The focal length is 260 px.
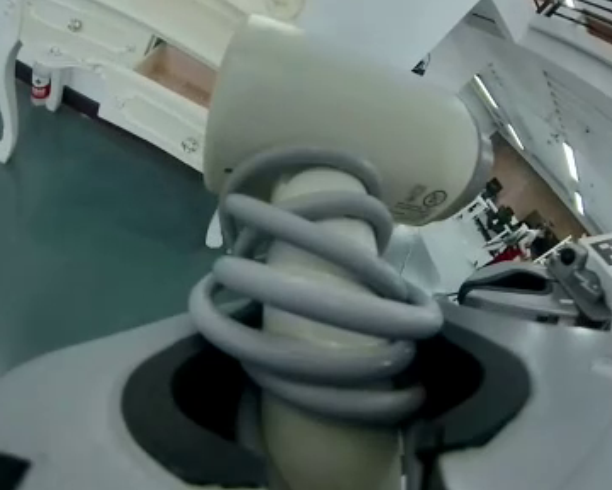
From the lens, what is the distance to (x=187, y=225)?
44.83 inches

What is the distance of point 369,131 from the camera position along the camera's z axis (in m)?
0.10

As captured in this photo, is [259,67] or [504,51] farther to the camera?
[504,51]

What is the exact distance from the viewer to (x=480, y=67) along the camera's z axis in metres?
3.03

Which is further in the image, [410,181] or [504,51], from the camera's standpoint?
[504,51]

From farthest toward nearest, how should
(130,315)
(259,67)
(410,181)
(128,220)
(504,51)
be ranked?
(504,51) → (128,220) → (130,315) → (410,181) → (259,67)

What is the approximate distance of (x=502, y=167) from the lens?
17.827ft

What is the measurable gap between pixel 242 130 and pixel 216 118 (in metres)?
0.01

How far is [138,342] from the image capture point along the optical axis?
7.6 cm

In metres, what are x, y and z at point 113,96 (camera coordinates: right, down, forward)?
(-0.377, -0.261, 0.368)

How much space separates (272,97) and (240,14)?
95.5 cm

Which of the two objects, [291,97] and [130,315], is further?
[130,315]

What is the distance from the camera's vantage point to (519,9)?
147.6cm

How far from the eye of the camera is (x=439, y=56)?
2.80 m

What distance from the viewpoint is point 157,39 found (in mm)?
455

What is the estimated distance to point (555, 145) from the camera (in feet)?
11.56

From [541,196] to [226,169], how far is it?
7536mm

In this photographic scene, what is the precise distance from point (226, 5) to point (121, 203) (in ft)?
2.94

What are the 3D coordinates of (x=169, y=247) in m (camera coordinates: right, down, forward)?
(-0.577, 0.029, 1.036)

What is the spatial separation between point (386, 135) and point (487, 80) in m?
5.92

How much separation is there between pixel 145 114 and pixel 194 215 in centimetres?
81.3

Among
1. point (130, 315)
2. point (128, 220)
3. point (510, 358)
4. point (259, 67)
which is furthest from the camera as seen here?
point (128, 220)

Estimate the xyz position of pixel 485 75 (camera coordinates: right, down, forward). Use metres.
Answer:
(3.536, -3.095, 3.586)
